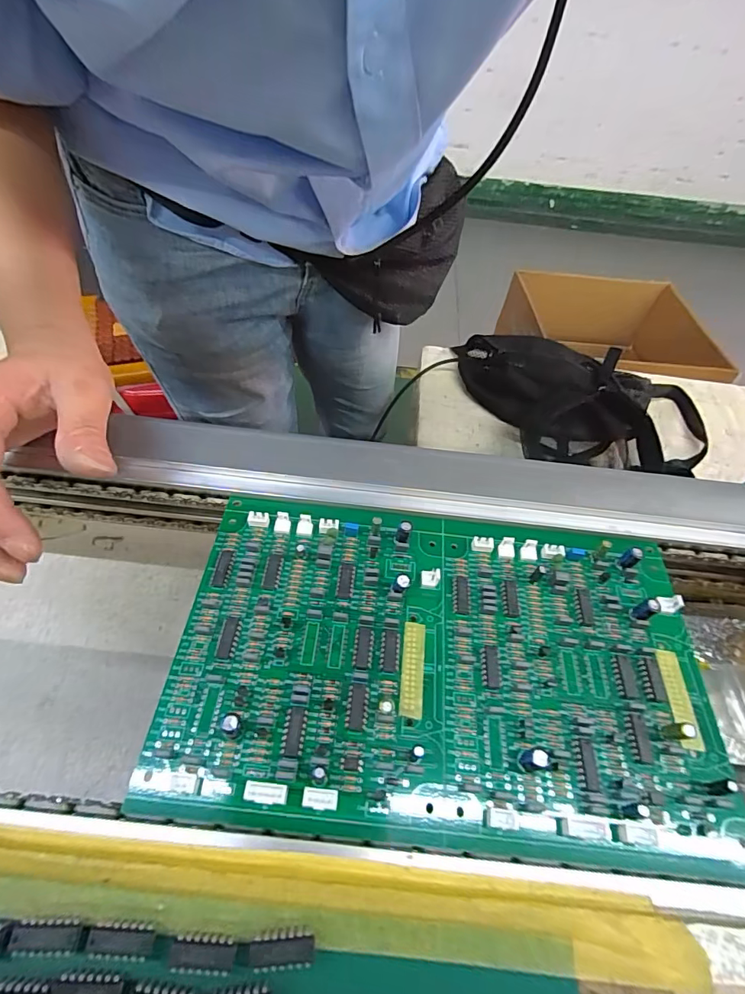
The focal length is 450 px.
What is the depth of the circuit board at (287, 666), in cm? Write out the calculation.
Opposite edges: (269, 505), (269, 829)
Real size ≈ 15.2 cm
Apparent size = 829 - 505 = 324 px
Depth = focal length · real size / apparent size = 450 · 15.2 / 324 = 21.1 cm
